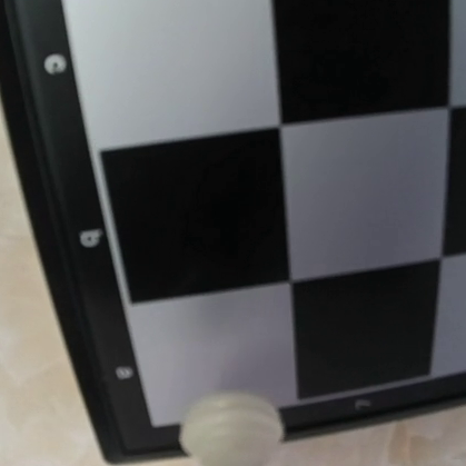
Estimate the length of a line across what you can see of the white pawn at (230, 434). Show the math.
Actual span ≈ 1.9 cm
Opposite edges: (180, 434), (283, 434)
Apparent span = 283 - 180 = 103 px
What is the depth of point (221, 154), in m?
0.10
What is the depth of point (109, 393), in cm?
11.7
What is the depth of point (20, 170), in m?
0.10
